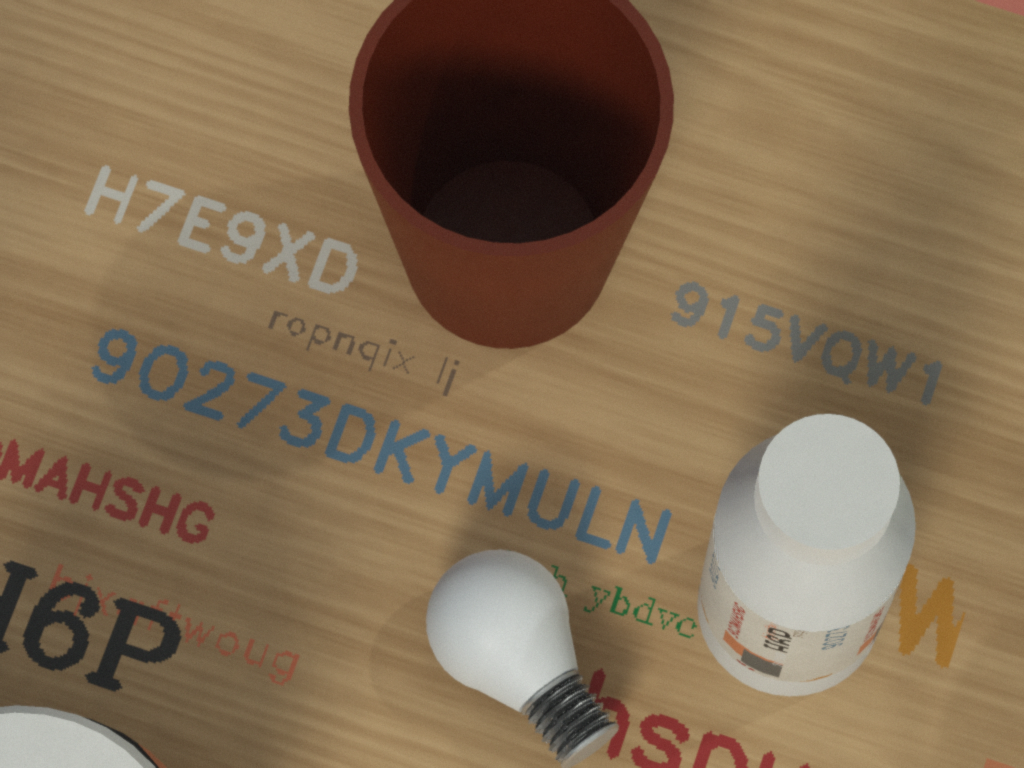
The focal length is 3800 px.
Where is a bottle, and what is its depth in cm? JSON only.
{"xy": [805, 556], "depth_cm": 80.9}
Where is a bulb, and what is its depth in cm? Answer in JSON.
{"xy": [517, 647], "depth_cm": 87.3}
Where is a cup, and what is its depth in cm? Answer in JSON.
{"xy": [510, 153], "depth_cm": 93.3}
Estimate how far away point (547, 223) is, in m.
0.932
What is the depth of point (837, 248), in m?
0.935
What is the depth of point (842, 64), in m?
0.950
